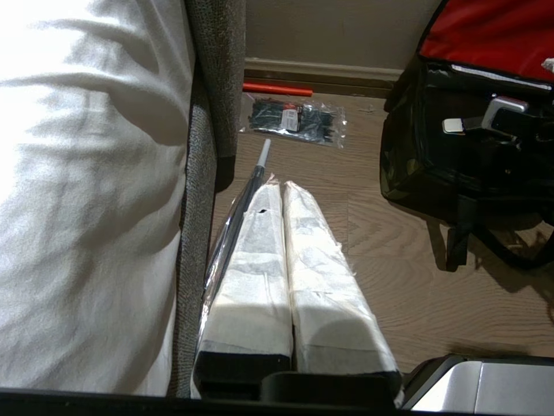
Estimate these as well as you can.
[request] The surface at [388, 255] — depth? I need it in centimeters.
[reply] around 75 cm
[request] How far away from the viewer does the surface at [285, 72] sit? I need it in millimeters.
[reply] around 829 mm
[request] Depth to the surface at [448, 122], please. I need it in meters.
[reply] around 0.67 m
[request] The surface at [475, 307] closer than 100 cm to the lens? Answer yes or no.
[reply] yes
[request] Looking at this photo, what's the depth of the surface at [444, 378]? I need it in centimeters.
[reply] around 49 cm
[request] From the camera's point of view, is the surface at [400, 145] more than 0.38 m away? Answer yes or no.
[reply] yes
